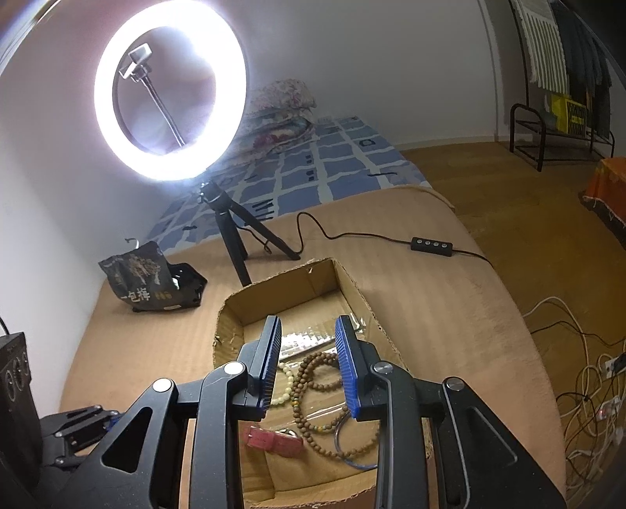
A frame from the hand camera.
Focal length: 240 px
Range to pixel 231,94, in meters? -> 0.201
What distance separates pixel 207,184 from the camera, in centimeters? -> 31.0
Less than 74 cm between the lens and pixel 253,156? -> no
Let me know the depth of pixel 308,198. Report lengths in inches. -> 23.8
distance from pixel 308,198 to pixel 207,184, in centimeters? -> 33.1
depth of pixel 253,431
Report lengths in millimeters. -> 172
